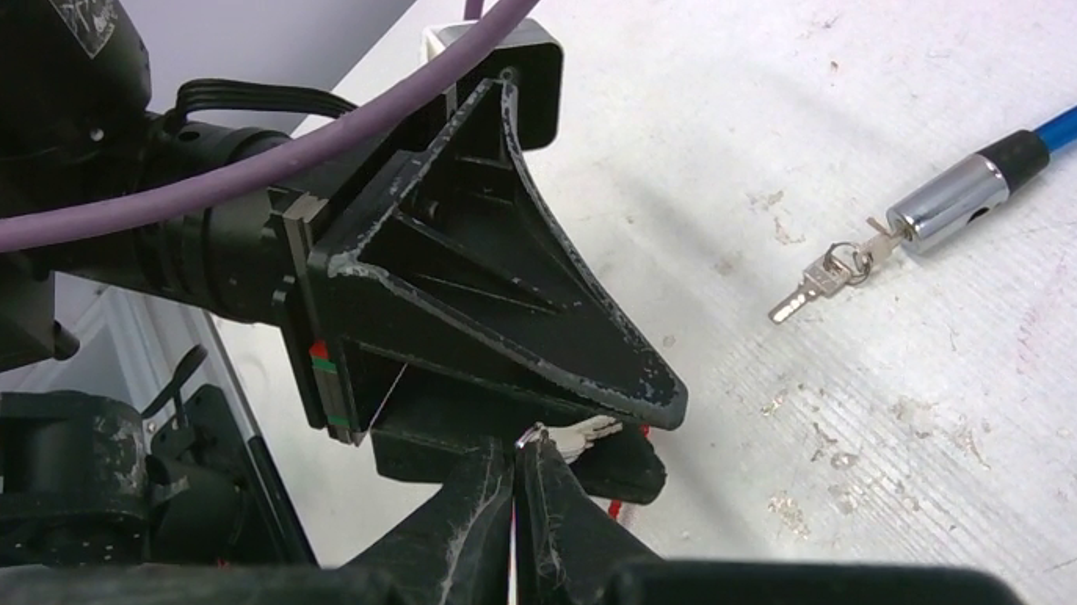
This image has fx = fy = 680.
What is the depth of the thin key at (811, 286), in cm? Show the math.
Real span: about 4.1 cm
Endpoints: (770, 319), (842, 263)
Span in pixels = sqrt((842 - 770)^2 + (319 - 263)^2) = 91 px
Distance from the camera = focal length * real span / span in pixels = 680 * 4.1 / 91 = 30.6 cm
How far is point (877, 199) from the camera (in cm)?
32.0
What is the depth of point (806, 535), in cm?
29.0
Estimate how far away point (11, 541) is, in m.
0.31
